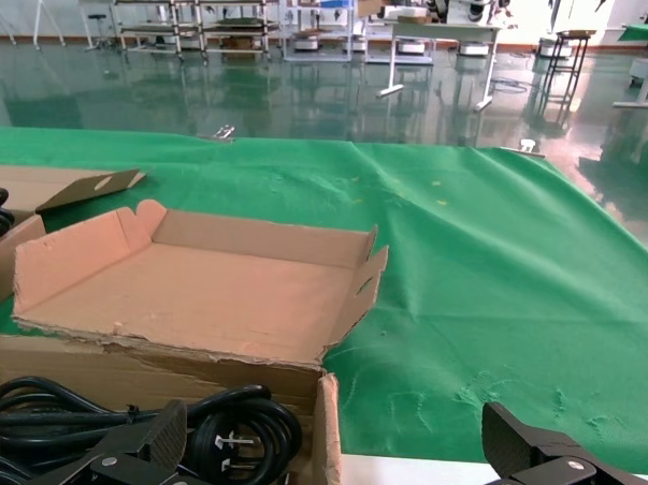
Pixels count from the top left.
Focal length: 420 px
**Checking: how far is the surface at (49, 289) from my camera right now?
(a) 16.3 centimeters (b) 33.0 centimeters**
(b)

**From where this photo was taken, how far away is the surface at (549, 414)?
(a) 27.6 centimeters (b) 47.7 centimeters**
(a)

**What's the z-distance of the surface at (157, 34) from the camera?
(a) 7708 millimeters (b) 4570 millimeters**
(b)

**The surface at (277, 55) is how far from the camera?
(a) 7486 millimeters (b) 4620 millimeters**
(b)

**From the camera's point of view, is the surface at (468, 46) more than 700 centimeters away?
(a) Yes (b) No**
(b)

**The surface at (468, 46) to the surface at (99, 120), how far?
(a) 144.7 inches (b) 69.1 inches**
(a)

